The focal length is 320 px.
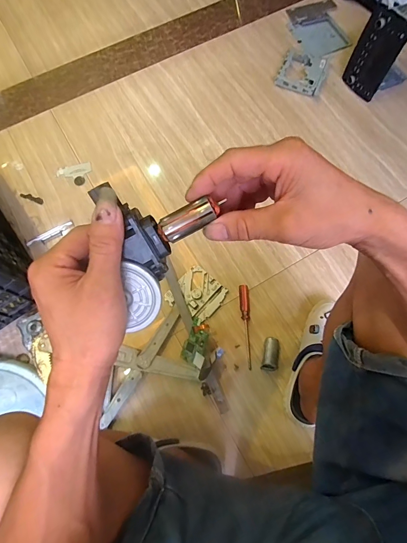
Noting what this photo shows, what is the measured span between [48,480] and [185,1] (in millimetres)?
1344

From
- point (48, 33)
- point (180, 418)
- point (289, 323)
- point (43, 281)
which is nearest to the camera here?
point (43, 281)

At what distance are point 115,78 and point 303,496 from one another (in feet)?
3.66

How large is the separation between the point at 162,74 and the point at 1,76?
49.9 centimetres

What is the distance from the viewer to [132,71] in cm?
97.5

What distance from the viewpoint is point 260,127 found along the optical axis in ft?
2.93

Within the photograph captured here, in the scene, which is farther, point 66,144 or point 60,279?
point 66,144

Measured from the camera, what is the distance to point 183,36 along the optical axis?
100.7 cm

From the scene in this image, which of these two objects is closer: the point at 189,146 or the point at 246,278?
the point at 246,278

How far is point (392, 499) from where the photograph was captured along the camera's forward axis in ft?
1.10

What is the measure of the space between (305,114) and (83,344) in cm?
93.6

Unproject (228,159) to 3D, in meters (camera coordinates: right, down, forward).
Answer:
(0.018, -0.080, 0.224)

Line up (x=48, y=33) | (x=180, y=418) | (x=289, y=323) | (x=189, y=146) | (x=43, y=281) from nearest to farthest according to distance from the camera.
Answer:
(x=43, y=281) → (x=180, y=418) → (x=289, y=323) → (x=189, y=146) → (x=48, y=33)

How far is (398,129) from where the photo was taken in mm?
878

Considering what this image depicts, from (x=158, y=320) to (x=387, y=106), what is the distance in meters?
0.88

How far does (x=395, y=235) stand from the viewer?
235 mm

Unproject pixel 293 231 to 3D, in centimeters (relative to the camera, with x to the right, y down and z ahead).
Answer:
(6.5, -2.8, 22.7)

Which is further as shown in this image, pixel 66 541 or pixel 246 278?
pixel 246 278

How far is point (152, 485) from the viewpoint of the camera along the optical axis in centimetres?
32.2

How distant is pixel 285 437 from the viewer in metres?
0.67

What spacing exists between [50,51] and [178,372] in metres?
1.06

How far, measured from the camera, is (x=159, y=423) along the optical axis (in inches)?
26.70

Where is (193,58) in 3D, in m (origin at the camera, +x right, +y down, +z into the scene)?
(-0.030, -0.658, 0.977)
